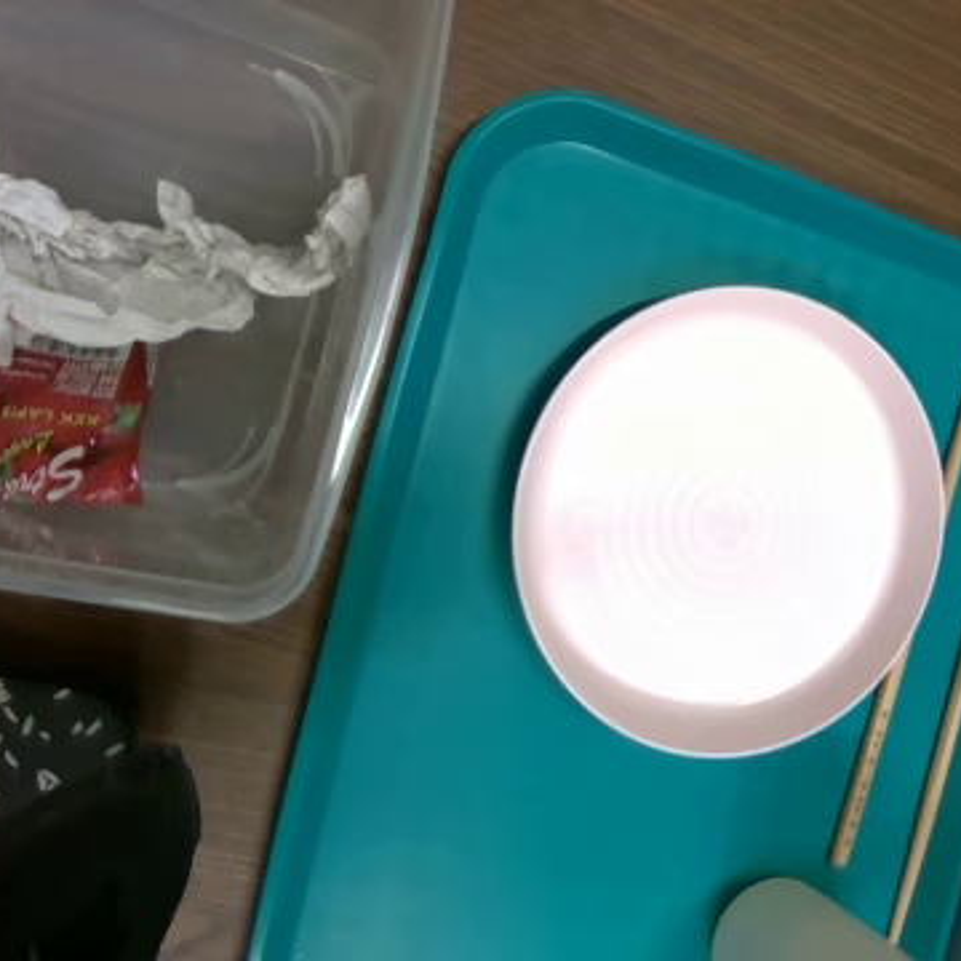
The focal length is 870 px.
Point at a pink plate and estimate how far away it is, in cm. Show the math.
Location: (730, 505)
Endpoints: (728, 289), (728, 754)
Size in the image = 754 - 289 = 465 px
True size ≈ 18.4 cm
Distance from the camera = focal length · true size / size in the image = 870 · 18.4 / 465 = 34.4 cm
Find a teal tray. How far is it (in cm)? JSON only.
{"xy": [497, 836], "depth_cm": 34.2}
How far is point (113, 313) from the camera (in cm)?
25.3
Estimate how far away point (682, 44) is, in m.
0.34
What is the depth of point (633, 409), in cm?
34.1
